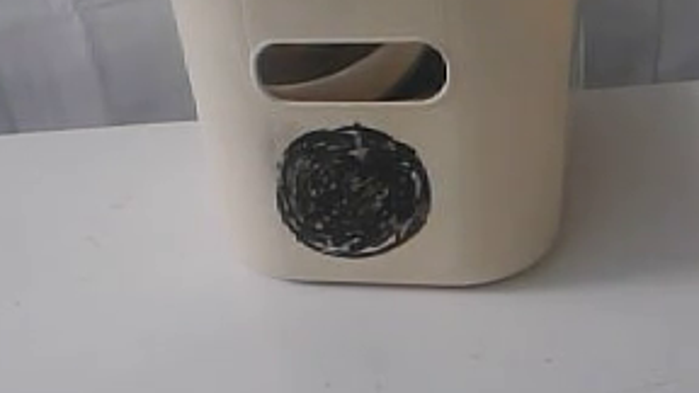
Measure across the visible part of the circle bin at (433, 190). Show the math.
Real span: about 15.5 cm
Edges: (188, 65), (569, 65)
Span in the image = 569 - 188 = 381 px
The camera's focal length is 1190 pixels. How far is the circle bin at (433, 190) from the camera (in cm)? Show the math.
Depth = focal length * real span / span in the image = 1190 * 15.5 / 381 = 48.4 cm
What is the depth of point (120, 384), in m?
0.485
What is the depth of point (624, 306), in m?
0.502
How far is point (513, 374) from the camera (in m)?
0.466
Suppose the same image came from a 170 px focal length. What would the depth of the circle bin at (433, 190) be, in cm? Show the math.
Depth = focal length * real span / span in the image = 170 * 15.5 / 381 = 6.9 cm
